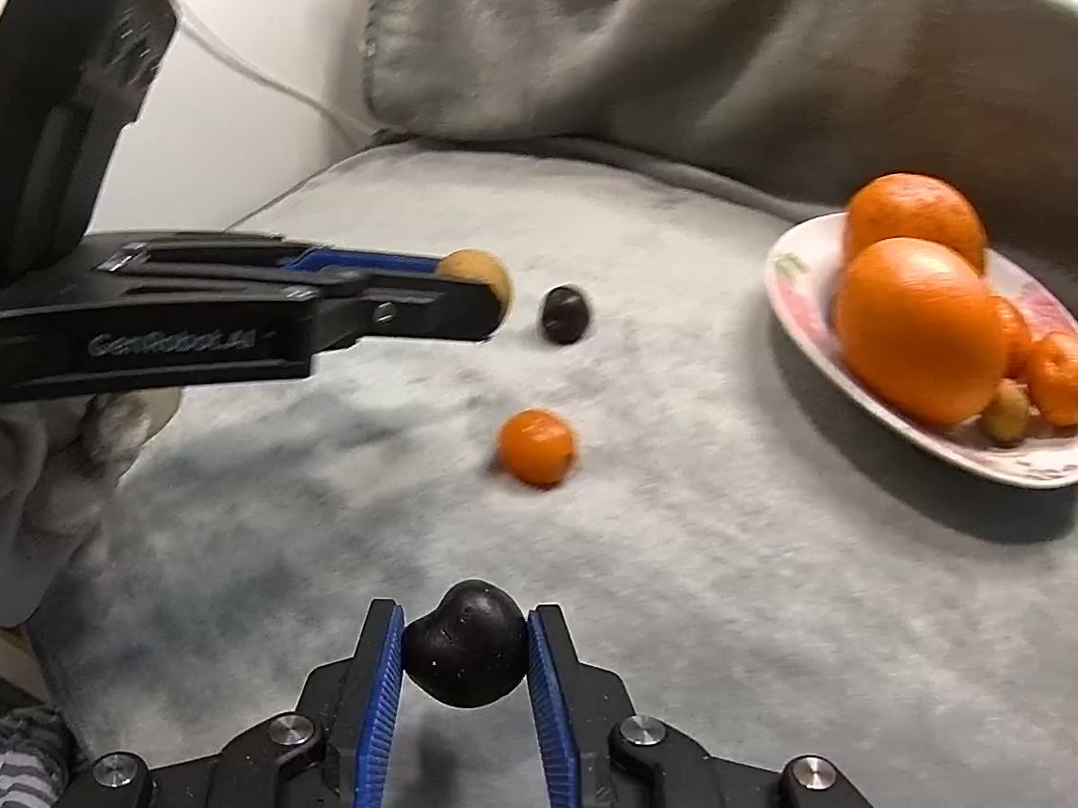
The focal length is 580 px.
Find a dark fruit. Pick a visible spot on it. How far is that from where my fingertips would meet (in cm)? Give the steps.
Where the fingertips would meet: pixel (463, 633), depth ~ 12.9 cm
Dark fruit: pixel (467, 658), depth ~ 11.4 cm
Forward = object depth - fingertip depth = 11.4 - 12.9 = -1.5 cm
Right of the fingertips ~ 0.1 cm
Down from the fingertips ~ 0.1 cm
Straight-line distance = sqrt(forward**2 + right**2 + down**2) = sqrt((-1.5)**2 + 0.1**2 + 0.1**2) = 1.5 cm
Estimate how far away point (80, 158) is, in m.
0.101
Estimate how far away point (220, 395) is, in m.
0.272
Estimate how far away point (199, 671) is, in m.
0.174
